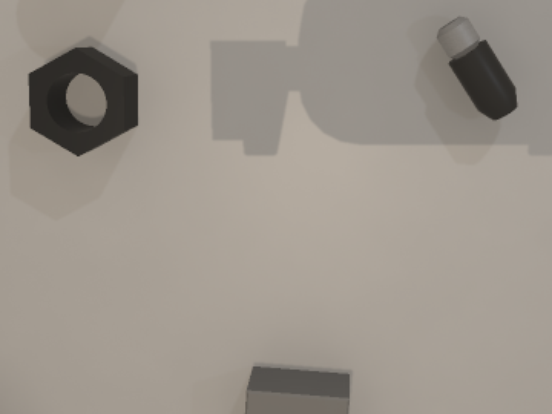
farther from camera (the plug at (477, 69) vs the spot at pixel (57, 209))	the spot at pixel (57, 209)
estimated depth of the nut at (57, 111)	303mm
camera depth of the spot at pixel (430, 273)	318mm
depth at the spot at pixel (292, 65)	301mm
est. distance the nut at (57, 111) to the plug at (477, 69)	175mm
depth of the spot at pixel (52, 174)	323mm
the spot at pixel (319, 23) depth value	296mm
